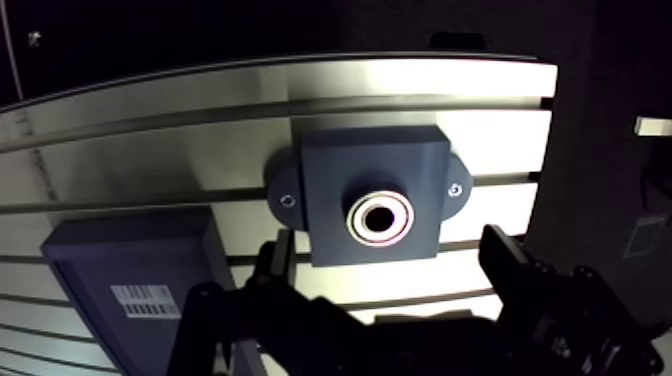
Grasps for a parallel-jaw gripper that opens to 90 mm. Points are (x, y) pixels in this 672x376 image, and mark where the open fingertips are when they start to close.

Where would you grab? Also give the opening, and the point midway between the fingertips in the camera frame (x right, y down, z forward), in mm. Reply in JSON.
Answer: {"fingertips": [[297, 237], [443, 223]], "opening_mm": 90, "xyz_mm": [30, 23, 229]}

